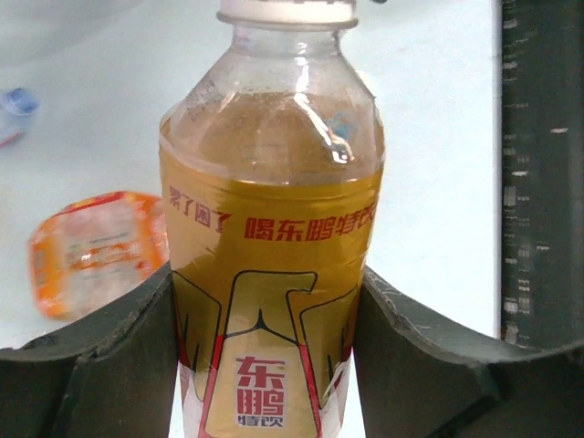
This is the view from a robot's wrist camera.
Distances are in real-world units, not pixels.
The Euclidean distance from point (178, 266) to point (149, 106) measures 37.3 cm.
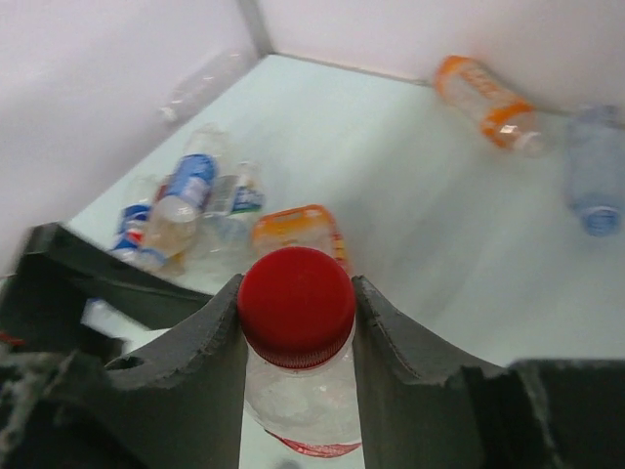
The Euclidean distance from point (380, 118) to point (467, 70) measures 14.2 cm.
